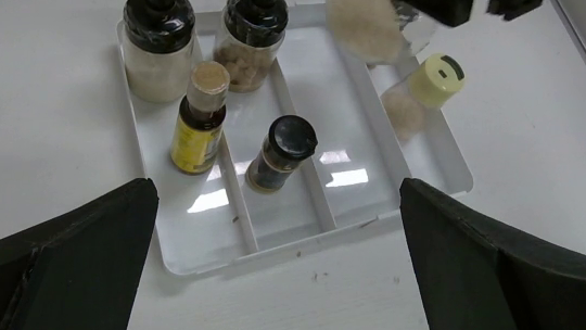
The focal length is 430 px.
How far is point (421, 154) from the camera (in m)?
0.510
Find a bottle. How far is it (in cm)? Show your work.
Location: (251, 34)
Opposite edges: (222, 23), (283, 39)
Size in pixels = √((283 − 222)² + (39 − 23)²) = 63 px
Real size ≈ 5.8 cm
Depth = focal length × real size / size in pixels = 430 × 5.8 / 63 = 39.6 cm
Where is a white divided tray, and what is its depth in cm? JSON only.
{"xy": [215, 224], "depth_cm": 40.3}
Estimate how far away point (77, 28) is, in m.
0.447
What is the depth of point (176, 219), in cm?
39.4
